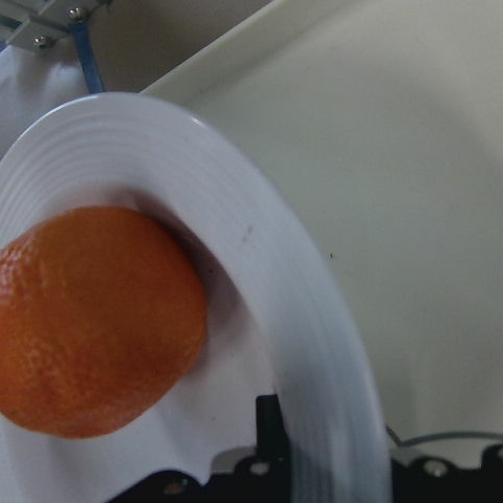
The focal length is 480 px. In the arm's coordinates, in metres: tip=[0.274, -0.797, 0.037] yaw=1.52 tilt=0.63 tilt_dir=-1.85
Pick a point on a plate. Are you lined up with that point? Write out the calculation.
Plate: pixel (284, 337)
Spot straight below the gripper: (328, 409)
Error right in the picture ≈ 0.023 m (measured in the arm's xy plane; from this camera angle, the point appears left of the landing spot)
Error up in the picture ≈ 0.036 m
Picture right, in the arm's axes = (cos(yaw), sin(yaw)) = (cos(1.52), sin(1.52)) = (0.051, 0.999)
Picture up, in the arm's axes = (-sin(yaw), cos(yaw)) = (-0.999, 0.051)
Move = error right × picture right + error up × picture up = 0.023 × (0.051, 0.999) + 0.036 × (-0.999, 0.051) = (-0.035, 0.025) m
New position = tip + move = (0.274, -0.797) + (-0.035, 0.025) = (0.239, -0.772) m
Distance to move = √((-0.035)² + 0.025²) = 0.043 m
Lined up (within 0.02 m)? 0.043 ≥ 0.02, so no
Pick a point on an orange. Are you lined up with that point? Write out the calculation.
Orange: pixel (88, 309)
Spot straight below the gripper: (328, 409)
Error right in the picture ≈ -0.037 m
Error up in the picture ≈ 0.042 m
Picture right, in the arm's axes = (cos(yaw), sin(yaw)) = (cos(1.52), sin(1.52)) = (0.051, 0.999)
Picture up, in the arm's axes = (-sin(yaw), cos(yaw)) = (-0.999, 0.051)
Move = error right × picture right + error up × picture up = -0.037 × (0.051, 0.999) + 0.042 × (-0.999, 0.051) = (-0.044, -0.035) m
New position = tip + move = (0.274, -0.797) + (-0.044, -0.035) = (0.230, -0.832) m
Distance to move = √((-0.044)² + (-0.035)²) = 0.056 m
Lined up (within 0.02 m)? 0.056 ≥ 0.02, so no
